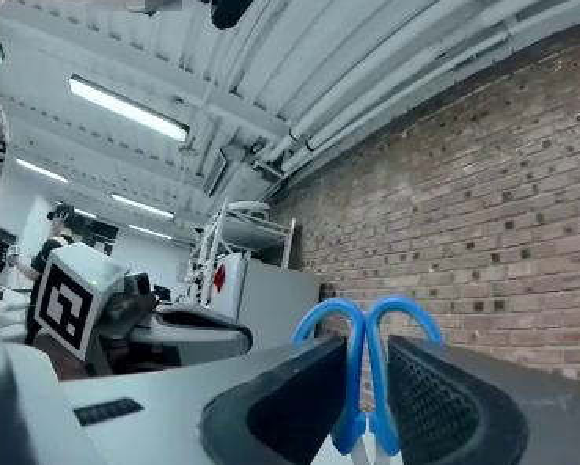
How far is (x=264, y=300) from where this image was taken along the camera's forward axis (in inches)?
53.32

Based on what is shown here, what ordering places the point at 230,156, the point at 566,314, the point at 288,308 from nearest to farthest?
the point at 566,314 → the point at 288,308 → the point at 230,156

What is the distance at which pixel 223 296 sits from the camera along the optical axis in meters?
1.39

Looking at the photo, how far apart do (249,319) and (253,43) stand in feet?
5.98

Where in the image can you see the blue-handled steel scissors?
[362, 387]

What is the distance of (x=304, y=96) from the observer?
186.2 cm

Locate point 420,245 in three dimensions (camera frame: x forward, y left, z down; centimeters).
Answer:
(98.2, -59.6, 6.8)

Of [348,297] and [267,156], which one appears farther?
[267,156]

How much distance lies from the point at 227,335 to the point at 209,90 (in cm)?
201.0

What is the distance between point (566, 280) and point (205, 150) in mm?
3449

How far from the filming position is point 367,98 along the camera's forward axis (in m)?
1.26

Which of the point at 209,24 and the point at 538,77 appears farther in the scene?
the point at 209,24

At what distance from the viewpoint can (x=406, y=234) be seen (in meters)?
1.07

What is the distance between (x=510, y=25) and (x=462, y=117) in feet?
1.75

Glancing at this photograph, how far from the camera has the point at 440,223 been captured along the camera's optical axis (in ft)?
2.97

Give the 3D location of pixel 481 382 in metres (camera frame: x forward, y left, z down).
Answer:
(0.048, -0.052, 0.047)

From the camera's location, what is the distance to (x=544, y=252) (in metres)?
0.48

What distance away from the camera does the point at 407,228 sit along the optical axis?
1.08 m
